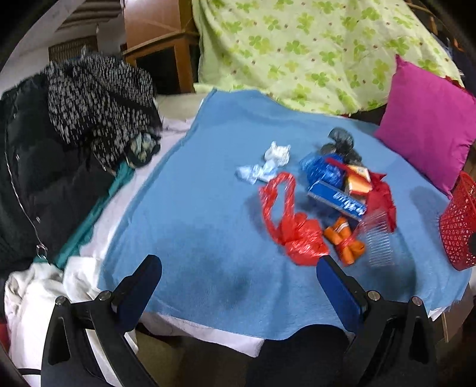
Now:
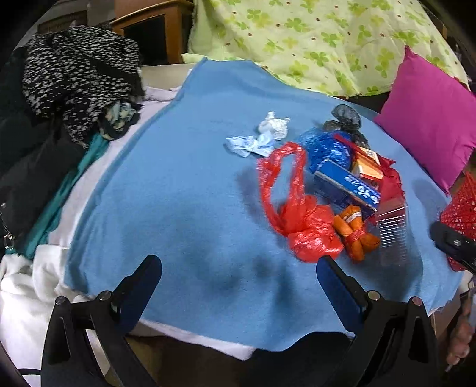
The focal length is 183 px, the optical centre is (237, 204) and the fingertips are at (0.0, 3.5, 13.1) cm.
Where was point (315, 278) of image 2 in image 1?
[311, 278]
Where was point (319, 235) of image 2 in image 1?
[308, 243]
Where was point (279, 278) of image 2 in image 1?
[279, 279]
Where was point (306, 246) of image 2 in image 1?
[298, 252]
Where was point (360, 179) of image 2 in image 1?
[348, 194]
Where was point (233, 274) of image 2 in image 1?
[241, 276]
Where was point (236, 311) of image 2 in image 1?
[244, 308]
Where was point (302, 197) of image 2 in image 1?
[292, 214]
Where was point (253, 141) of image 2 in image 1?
[259, 169]
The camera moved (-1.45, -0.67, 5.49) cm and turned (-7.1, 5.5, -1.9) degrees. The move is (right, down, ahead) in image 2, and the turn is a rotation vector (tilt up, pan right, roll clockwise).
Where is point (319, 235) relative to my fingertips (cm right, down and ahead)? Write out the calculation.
Same point in image 1: (308, 243)
Lens distortion: small
Corrected for the turn = (308, 243) rotated by (7.1, -5.5, 1.9) degrees = (286, 221)
Shift in x = 286 - 319 = -33 px
Pixels from centre = 286 - 237 = 49 px
Depth = (focal length × move right - pixels from centre × move ahead) / shift = (183 × (-1.45) - 49 × 5.49) / (-33) = (-265.35 - 269.01) / (-33) = -534.36 / (-33) = 16.2 cm
Right of the camera ≈ 7.9 cm
Down from the camera ≈ 3.0 cm
From the fingertips = (right, down, depth) - fingertips = (7.9, 3.0, 16.2) - (0.0, 3.5, 13.1) = (7.9, -0.5, 3.1) cm
Would the fingertips close on that exact spot? no
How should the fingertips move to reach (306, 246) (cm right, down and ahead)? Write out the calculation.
Same point in image 1: (298, 252)
Lens distortion: small
Corrected for the turn = (298, 252) rotated by (7.1, -5.5, 1.9) degrees = (277, 229)
Shift in x = 277 - 306 = -29 px
Pixels from centre = 277 - 237 = 40 px
Depth = (focal length × move right - pixels from centre × move ahead) / shift = (183 × (-1.45) - 40 × 5.49) / (-29) = (-265.35 - 219.6) / (-29) = -484.95 / (-29) = 16.7 cm
Right of the camera ≈ 6.8 cm
Down from the camera ≈ 4.2 cm
From the fingertips = (right, down, depth) - fingertips = (6.8, 4.2, 16.7) - (0.0, 3.5, 13.1) = (6.8, 0.7, 3.6) cm
Would the fingertips close on that exact spot? no
